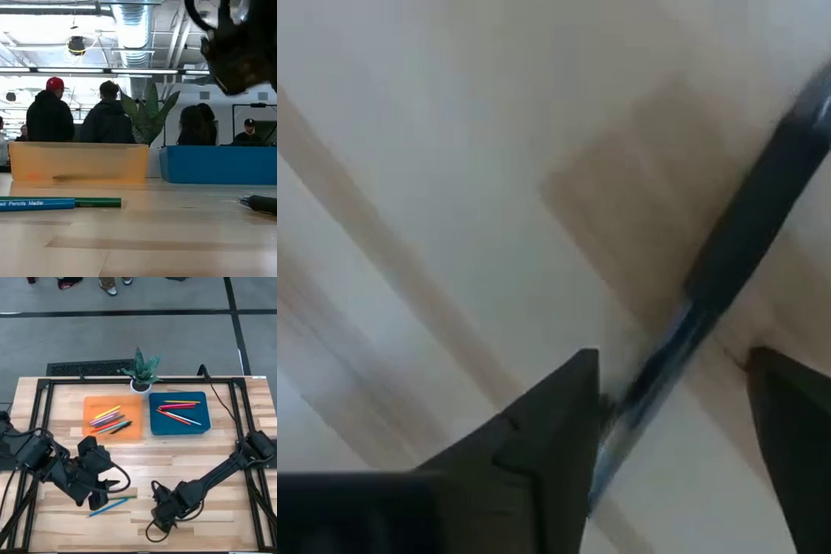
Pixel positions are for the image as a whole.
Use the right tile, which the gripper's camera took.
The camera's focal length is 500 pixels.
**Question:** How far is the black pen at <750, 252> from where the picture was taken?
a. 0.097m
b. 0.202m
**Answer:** a

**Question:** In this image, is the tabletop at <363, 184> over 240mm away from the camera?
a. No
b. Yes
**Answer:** a

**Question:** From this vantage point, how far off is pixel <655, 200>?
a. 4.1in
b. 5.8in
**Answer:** a

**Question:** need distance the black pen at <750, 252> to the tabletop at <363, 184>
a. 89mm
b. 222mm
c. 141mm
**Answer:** a

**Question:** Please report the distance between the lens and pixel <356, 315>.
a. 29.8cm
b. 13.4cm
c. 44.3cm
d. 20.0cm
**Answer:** b

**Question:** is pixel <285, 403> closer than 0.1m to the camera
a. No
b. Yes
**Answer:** a

